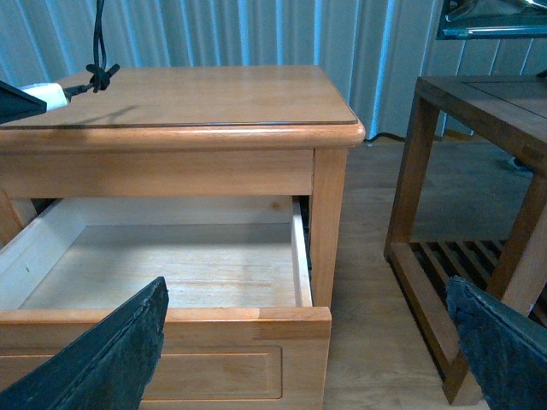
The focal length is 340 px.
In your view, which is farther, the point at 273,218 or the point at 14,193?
the point at 273,218

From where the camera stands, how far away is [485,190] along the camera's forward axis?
50.28 inches

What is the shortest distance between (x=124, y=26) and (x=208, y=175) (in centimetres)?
114.1

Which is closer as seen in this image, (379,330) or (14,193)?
(14,193)

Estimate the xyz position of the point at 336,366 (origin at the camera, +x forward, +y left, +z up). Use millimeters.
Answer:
(660, -121, -308)

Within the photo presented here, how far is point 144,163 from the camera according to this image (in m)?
0.389

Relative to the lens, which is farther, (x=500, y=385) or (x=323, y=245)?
(x=323, y=245)

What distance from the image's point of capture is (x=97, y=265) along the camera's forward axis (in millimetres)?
476

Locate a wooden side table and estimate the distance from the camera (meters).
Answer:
(479, 111), 0.499 meters

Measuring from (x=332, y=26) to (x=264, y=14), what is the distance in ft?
0.856

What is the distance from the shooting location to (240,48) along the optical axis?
1.297 metres

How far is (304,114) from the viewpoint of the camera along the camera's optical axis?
38.8cm

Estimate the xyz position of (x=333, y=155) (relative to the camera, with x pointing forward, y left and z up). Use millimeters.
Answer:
(382, -67, 60)

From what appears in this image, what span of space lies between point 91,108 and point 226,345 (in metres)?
0.340

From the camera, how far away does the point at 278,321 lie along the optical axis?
258 millimetres

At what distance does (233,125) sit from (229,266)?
0.197 m

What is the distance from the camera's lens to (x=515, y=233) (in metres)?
0.424

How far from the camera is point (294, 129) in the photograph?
363 millimetres
